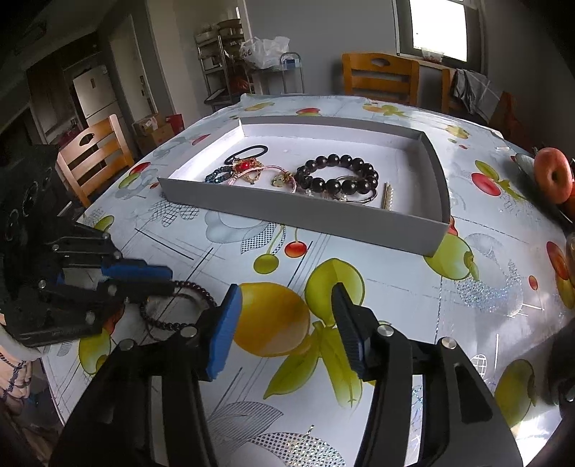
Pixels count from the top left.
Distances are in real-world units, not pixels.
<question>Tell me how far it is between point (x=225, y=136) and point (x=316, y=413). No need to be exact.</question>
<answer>36 centimetres</answer>
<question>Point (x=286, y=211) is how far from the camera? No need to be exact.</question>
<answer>18 centimetres</answer>
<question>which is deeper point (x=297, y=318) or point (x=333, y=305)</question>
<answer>Point (x=297, y=318)</answer>
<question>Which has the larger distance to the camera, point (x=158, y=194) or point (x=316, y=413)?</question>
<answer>Point (x=158, y=194)</answer>
